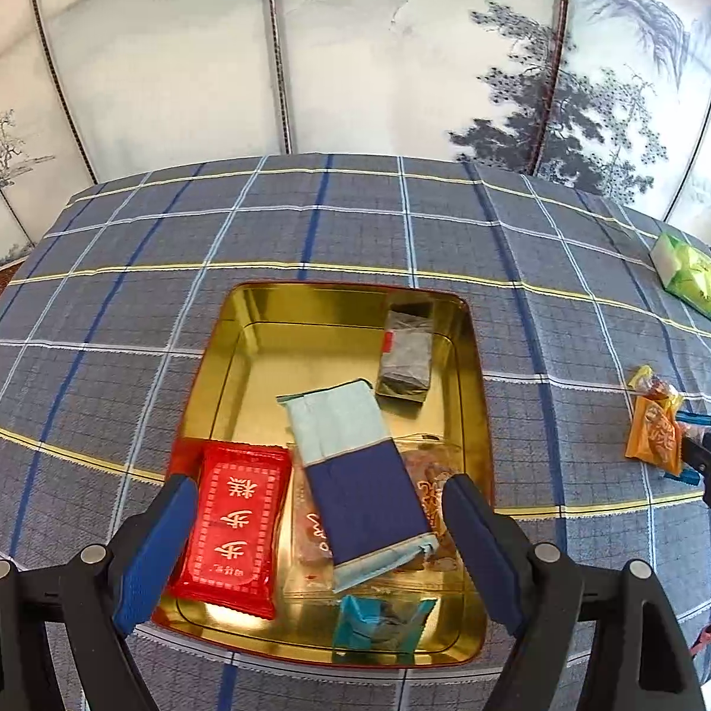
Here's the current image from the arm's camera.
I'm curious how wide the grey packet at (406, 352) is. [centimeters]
3.5 centimeters
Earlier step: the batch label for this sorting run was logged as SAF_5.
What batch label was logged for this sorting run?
The batch label was logged as SAF_5.
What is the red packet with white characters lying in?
A shiny gold tray
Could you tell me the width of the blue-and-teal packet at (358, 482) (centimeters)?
5.2 centimeters
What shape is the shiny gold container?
It is a rectangle with rounded corners.
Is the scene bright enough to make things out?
Yes, the scene is well lit and things are easy to make out.
